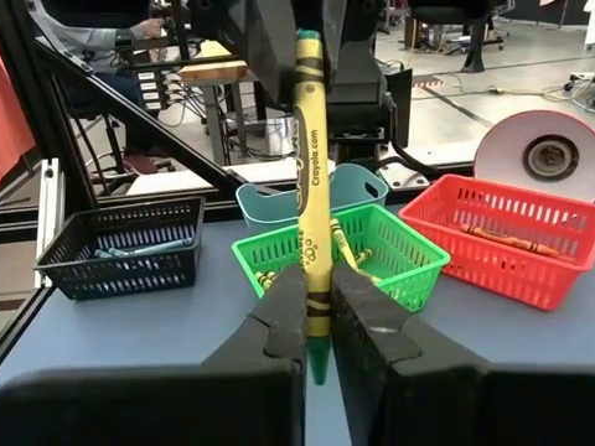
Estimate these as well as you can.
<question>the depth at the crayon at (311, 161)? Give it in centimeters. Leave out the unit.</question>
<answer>10.6</answer>
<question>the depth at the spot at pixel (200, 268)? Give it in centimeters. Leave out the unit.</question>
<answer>43.4</answer>
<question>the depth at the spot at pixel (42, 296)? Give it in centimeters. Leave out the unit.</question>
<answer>40.8</answer>
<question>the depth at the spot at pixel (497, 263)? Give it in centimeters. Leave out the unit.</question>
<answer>34.2</answer>
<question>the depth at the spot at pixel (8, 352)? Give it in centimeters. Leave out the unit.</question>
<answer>34.4</answer>
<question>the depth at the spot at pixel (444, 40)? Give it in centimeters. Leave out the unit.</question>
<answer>489.0</answer>
